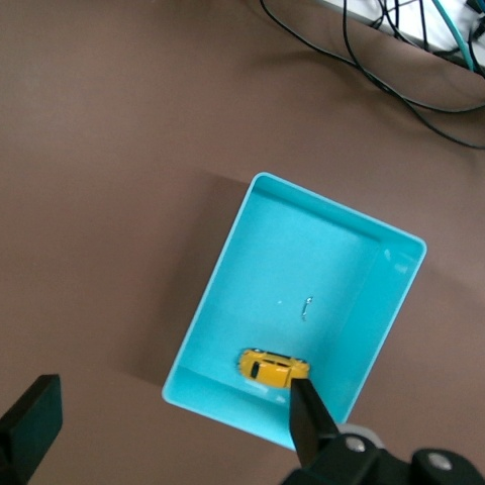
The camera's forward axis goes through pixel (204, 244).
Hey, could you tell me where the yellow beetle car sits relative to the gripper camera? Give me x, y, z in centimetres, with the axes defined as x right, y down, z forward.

[10.1, 18.4, 57.2]

